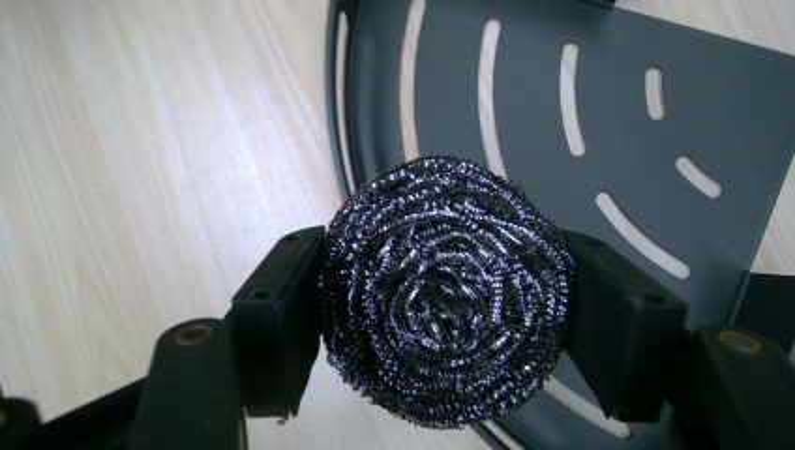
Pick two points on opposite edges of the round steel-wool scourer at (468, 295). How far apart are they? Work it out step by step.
Actual size ≈ 4.7 cm
Opposite edges: (322, 276), (565, 309)
Size in the image = √((565 − 322)² + (309 − 276)²) = 245 px
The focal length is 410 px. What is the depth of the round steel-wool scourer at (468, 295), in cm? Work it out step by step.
Distance = focal length × actual size ÷ size in the image = 410 × 4.7 ÷ 245 = 7.9 cm
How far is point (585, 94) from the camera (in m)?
0.201
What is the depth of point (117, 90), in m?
0.232
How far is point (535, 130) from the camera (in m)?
0.203
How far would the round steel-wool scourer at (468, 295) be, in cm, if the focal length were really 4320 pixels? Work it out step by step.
Distance = focal length × actual size ÷ size in the image = 4320 × 4.7 ÷ 245 = 82.9 cm
